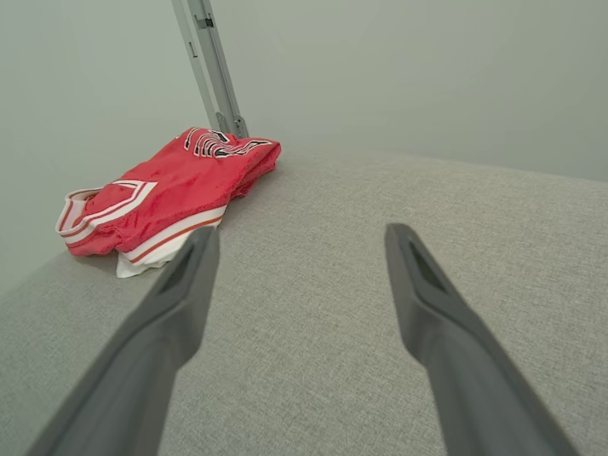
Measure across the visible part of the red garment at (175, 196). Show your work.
Physical size ≈ 25.5 cm
Edges: (72, 253), (277, 142)
Size in pixels = √((277 − 72)² + (253 − 142)²) = 233 px
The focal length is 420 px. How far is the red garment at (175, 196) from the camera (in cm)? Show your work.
Depth = focal length × physical size / size in pixels = 420 × 25.5 / 233 = 46.0 cm
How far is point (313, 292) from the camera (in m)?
0.33
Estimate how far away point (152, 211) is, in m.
0.43
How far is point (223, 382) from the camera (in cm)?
28.4
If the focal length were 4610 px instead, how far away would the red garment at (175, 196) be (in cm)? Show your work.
Depth = focal length × physical size / size in pixels = 4610 × 25.5 / 233 = 504.5 cm
